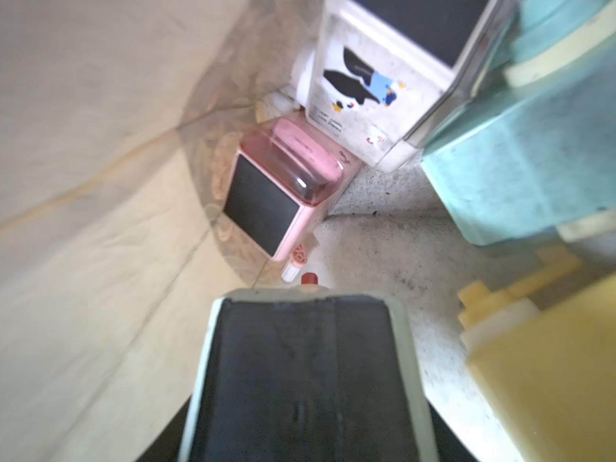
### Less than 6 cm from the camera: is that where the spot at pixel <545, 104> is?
no

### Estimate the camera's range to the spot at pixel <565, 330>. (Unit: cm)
10 cm

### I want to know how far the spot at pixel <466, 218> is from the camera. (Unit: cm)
12 cm

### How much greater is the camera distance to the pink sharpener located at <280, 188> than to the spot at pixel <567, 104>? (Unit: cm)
5 cm

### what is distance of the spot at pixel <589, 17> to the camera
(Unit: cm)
8 cm

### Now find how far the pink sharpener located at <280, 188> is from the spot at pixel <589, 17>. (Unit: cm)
12 cm

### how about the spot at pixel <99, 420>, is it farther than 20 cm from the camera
no

